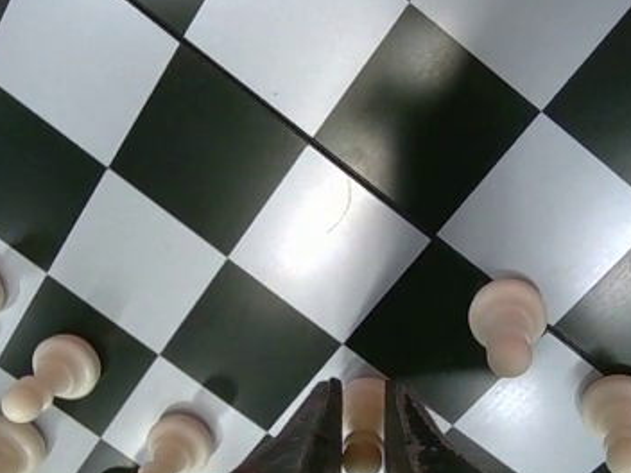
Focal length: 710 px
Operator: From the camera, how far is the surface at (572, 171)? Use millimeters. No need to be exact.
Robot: 133 millimeters
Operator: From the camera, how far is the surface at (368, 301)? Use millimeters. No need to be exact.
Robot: 151 millimeters
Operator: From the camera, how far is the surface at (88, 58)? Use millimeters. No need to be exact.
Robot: 150 millimeters
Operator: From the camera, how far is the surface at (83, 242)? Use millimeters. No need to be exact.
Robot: 163 millimeters
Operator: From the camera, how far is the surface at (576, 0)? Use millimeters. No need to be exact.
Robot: 124 millimeters
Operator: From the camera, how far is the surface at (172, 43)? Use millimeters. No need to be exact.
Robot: 144 millimeters
